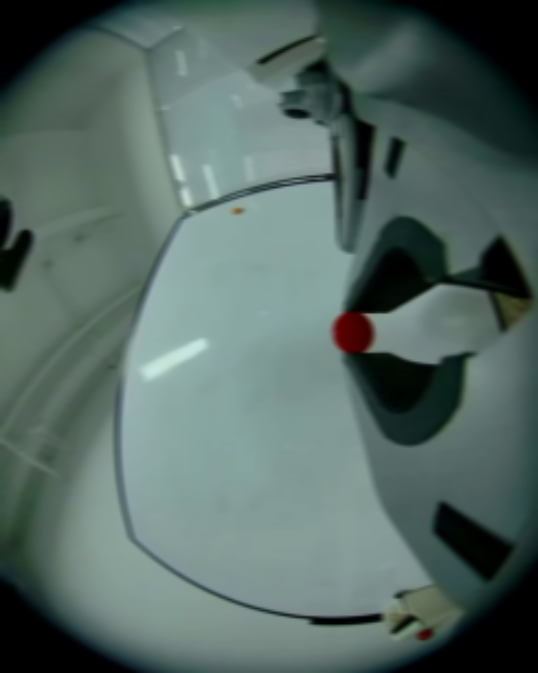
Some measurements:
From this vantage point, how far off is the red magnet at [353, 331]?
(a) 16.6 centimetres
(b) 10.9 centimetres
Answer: b
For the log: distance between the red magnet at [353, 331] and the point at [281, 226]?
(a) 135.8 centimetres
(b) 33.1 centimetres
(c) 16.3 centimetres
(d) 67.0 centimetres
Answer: b
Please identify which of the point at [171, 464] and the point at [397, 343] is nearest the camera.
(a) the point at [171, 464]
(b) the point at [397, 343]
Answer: b
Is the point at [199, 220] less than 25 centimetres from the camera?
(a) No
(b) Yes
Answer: a
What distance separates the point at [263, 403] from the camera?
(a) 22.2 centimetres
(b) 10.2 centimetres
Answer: a
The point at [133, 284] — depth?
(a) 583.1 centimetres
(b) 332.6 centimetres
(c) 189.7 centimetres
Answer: c
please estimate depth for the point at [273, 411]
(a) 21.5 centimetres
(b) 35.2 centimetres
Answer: a
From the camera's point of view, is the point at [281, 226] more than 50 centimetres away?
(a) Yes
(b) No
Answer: b
